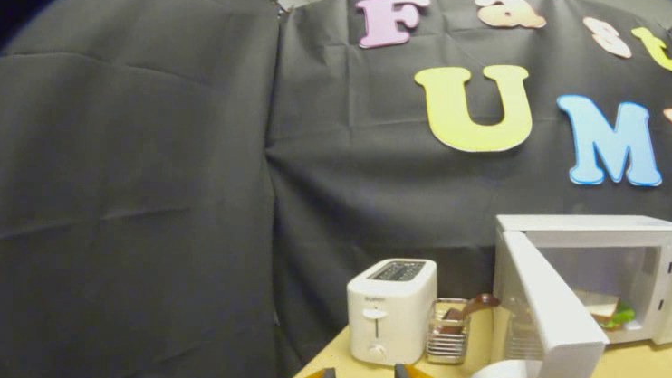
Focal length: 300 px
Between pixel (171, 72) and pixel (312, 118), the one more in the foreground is pixel (171, 72).
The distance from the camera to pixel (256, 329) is 74.7 centimetres.
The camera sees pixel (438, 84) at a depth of 80.3 centimetres.
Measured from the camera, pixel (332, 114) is 90.3 centimetres away.
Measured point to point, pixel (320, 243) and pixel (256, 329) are 36.4 centimetres apart.
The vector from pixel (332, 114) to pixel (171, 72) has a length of 52.0 centimetres.
